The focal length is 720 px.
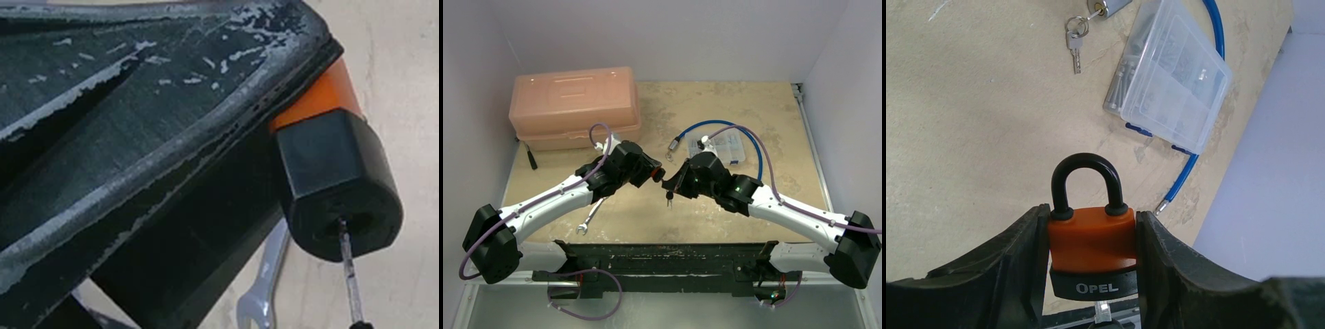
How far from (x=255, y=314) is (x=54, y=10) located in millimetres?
332

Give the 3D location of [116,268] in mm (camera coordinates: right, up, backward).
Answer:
(-25, -26, -190)

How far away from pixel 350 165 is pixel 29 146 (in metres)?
0.06

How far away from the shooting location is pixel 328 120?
0.461ft

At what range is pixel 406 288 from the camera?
351 mm

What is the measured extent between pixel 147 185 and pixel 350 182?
0.121 ft

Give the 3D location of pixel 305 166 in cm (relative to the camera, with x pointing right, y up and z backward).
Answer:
(1.7, 0.0, -13.9)

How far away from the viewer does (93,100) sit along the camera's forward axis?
14.7cm

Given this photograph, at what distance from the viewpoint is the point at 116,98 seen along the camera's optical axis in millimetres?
147

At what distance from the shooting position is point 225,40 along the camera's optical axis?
14.5 centimetres

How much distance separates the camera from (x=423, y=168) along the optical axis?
1.100ft

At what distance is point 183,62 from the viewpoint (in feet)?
0.48

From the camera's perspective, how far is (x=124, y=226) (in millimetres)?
138

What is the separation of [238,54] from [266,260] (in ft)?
1.02

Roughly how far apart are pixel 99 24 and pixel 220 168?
5.0 cm

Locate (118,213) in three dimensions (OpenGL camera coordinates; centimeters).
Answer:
(-1.7, -0.9, -13.4)

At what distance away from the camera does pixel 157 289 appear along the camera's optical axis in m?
0.19
